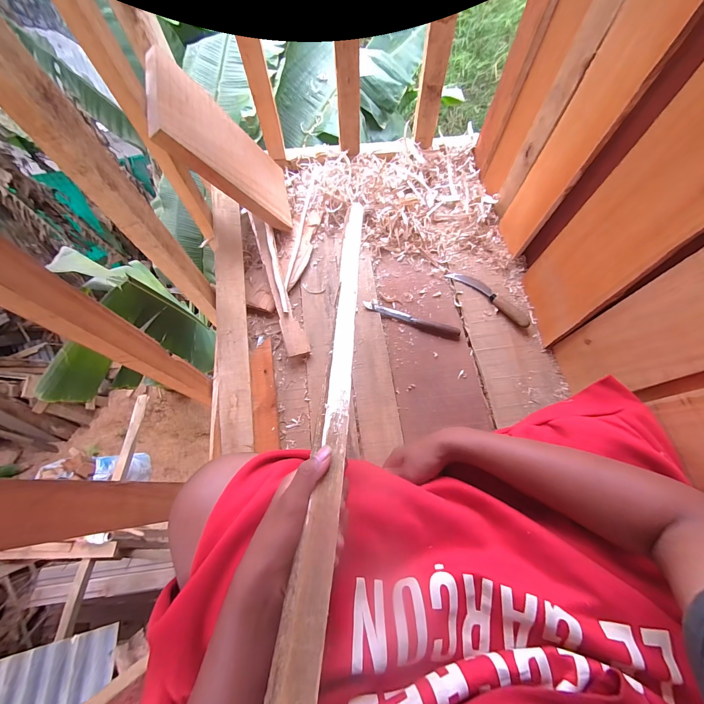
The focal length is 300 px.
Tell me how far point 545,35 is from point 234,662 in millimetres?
1004

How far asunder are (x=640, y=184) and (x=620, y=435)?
1.149 ft

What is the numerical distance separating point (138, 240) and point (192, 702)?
0.568 m

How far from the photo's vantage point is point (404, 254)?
0.747 metres

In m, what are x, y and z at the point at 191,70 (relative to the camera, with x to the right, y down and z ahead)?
(-0.727, -1.276, 1.377)

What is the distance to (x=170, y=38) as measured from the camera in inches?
65.71

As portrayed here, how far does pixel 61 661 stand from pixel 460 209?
6.099ft

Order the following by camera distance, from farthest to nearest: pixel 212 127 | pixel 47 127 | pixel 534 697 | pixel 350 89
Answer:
pixel 350 89, pixel 212 127, pixel 47 127, pixel 534 697

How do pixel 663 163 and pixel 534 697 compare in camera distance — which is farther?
pixel 663 163

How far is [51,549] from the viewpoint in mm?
1337

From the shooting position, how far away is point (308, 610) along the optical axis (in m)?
0.244

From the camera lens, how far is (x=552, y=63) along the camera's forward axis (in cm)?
54.5

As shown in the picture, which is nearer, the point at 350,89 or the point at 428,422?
the point at 428,422

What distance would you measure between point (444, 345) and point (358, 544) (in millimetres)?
429

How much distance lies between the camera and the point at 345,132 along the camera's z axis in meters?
0.778

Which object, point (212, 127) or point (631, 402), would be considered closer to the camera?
point (631, 402)

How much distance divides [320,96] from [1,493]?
174.9cm

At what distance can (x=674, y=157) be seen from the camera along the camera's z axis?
0.382 m

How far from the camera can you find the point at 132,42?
555 millimetres

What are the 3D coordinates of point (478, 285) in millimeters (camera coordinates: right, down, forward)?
(293, -154, 705)

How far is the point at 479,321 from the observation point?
2.221 ft

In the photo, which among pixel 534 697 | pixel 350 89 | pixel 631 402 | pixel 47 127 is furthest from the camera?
pixel 350 89

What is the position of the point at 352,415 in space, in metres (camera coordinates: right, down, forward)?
(0.001, 0.128, 0.613)
